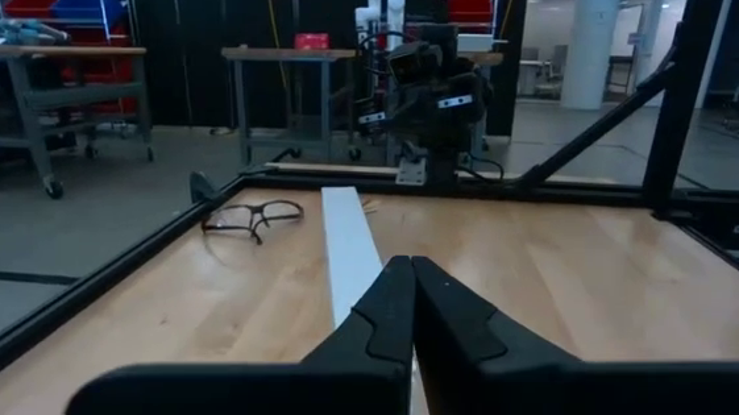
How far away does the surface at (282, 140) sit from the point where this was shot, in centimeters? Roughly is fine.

Roughly 333cm

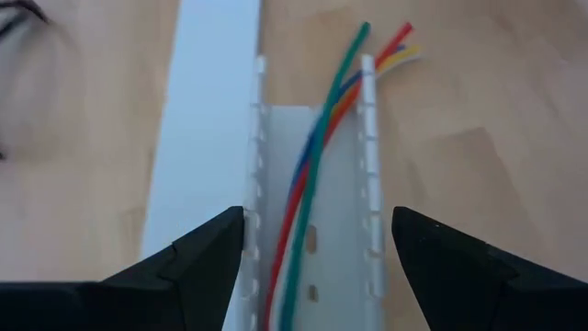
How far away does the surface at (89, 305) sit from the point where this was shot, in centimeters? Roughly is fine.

Roughly 4cm

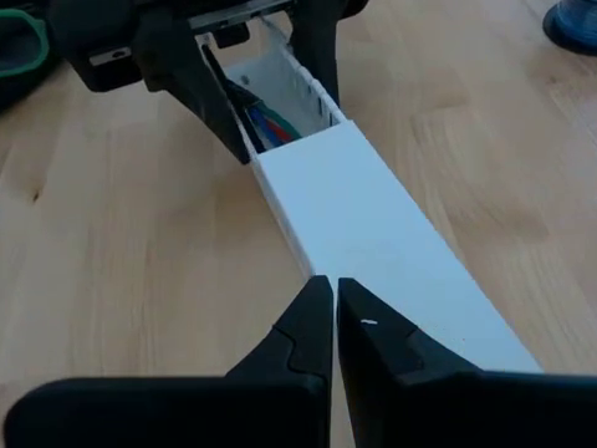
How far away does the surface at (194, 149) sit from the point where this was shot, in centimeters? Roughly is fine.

Roughly 29cm

